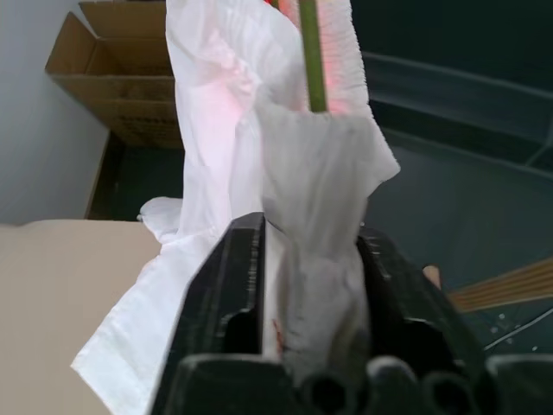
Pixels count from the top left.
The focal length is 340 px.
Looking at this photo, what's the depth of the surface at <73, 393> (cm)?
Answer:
27.3
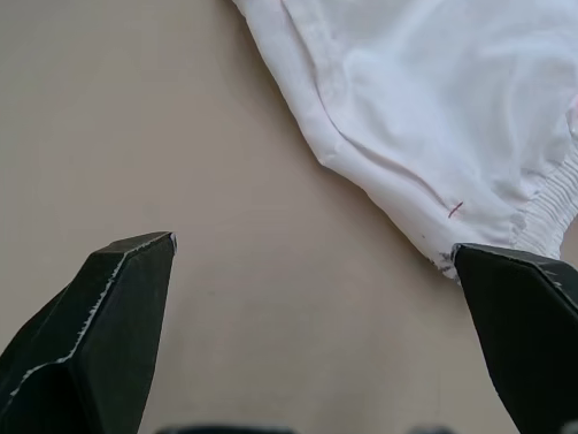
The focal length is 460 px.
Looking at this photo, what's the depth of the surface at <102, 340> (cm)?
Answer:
6.1
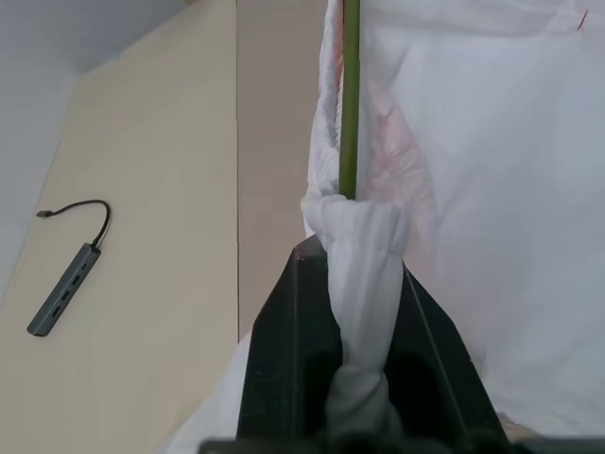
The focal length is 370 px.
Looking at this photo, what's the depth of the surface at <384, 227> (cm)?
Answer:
6.3
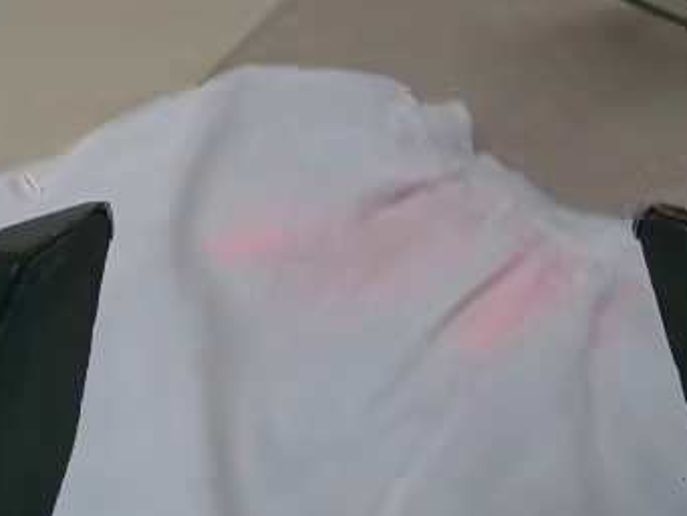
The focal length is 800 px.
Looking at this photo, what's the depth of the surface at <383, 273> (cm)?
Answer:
27.7
